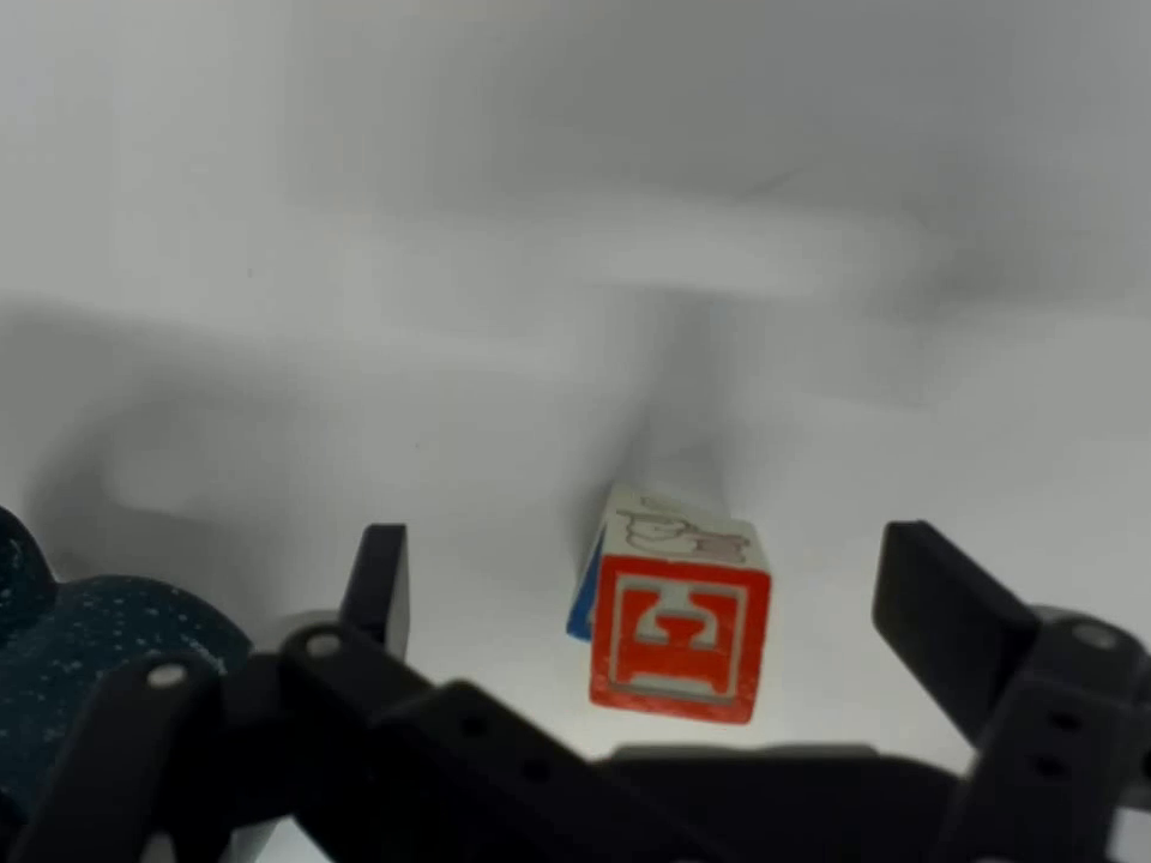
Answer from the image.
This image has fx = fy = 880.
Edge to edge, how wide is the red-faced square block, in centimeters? I'd say 2.9 cm.
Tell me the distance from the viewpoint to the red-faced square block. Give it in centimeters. It's about 15.6 cm away.
